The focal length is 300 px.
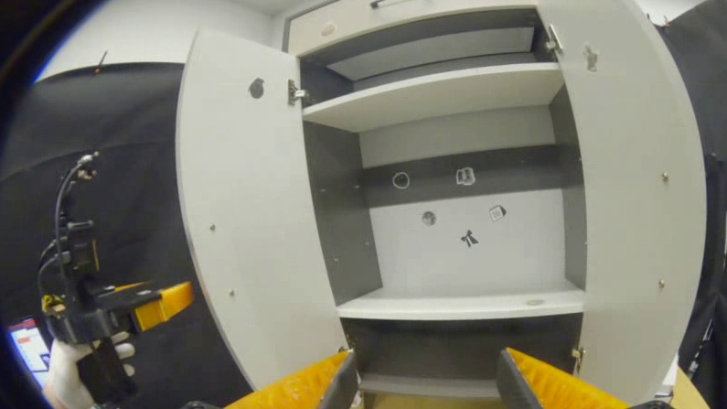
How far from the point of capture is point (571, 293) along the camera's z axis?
1.453 ft

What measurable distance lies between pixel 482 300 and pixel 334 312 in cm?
30.7

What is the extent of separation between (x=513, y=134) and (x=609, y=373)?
1.955 ft

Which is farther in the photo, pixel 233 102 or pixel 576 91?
pixel 233 102

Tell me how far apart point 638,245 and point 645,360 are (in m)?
0.13

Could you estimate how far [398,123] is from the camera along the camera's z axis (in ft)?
2.24

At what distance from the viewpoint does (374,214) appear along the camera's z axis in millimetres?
798

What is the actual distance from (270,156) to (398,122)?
334mm

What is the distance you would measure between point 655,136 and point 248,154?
486 millimetres

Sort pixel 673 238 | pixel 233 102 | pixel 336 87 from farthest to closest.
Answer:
pixel 336 87 → pixel 233 102 → pixel 673 238

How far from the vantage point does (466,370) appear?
57.8 cm

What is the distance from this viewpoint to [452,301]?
0.54m

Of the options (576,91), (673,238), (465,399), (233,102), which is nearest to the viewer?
(673,238)

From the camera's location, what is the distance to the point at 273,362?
40.5 centimetres

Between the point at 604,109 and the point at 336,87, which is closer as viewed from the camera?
the point at 604,109

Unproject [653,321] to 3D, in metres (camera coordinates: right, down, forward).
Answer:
(0.243, 0.106, 0.139)

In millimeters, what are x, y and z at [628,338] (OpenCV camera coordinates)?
(272, 152, 183)

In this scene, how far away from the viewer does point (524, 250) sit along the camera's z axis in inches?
25.03

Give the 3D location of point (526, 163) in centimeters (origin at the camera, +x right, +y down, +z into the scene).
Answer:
(37.4, -12.2, 61.4)

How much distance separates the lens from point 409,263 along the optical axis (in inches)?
30.42

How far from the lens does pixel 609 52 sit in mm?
167

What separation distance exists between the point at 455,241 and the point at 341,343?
398mm
